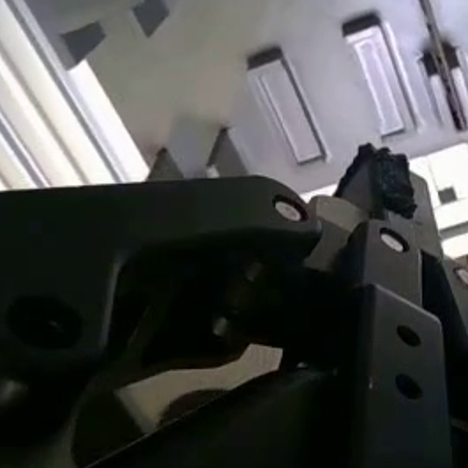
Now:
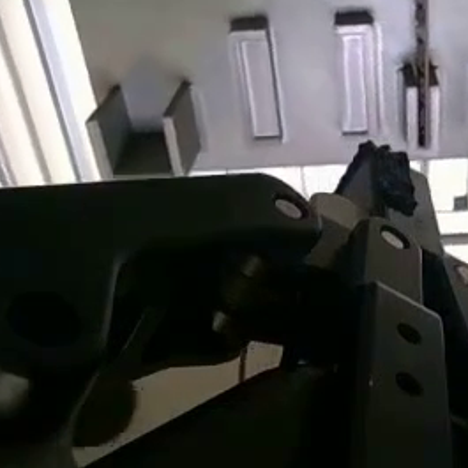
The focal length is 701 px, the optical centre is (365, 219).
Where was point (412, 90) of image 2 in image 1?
[435, 78]
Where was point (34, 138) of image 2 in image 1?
hidden
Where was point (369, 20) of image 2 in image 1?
[376, 21]
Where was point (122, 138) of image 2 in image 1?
hidden
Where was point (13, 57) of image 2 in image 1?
[66, 149]
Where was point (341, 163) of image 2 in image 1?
hidden
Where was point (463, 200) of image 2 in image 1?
out of view
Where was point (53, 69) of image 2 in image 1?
[104, 150]
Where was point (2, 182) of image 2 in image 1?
hidden
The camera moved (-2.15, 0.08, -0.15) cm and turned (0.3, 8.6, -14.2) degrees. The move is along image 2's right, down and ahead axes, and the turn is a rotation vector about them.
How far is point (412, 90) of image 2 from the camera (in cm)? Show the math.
Same point in image 1: (435, 78)
Lens distortion: small
With the camera's turn undone = (435, 78) rotated by (-0.3, -8.6, 14.2) degrees = (362, 91)
Parallax in x = 362 - 412 = -50 px
Pixels from centre = 362 - 365 = -3 px
Depth = (focal length * move right - pixels from centre * move ahead) / parallax = (701 * (-2.15) - (-3) * (-0.15)) / (-50) = (-1507.15 - 0.45) / (-50) = -1507.6 / (-50) = 30.2 cm
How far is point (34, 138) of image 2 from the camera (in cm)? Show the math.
Same point in image 1: hidden, so can't triangulate
Estimated depth: about 35.1 cm
